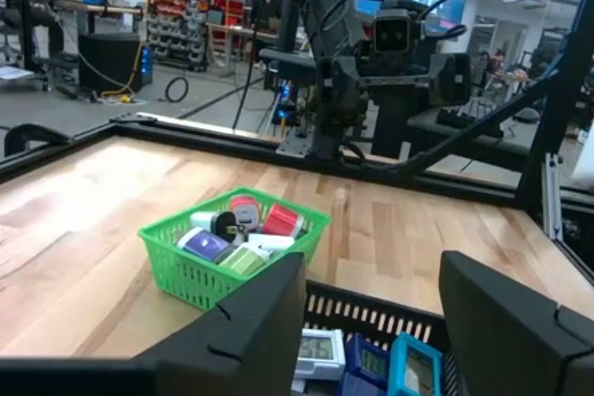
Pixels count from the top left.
[INFO] alignment offset from the gripper's centerline to the black basket located at [343, 309]: left: 0.6 cm and down: 14.3 cm
[INFO] finger alignment to the green basket located at [191, 278]: left: 12.6 cm and down: 12.8 cm
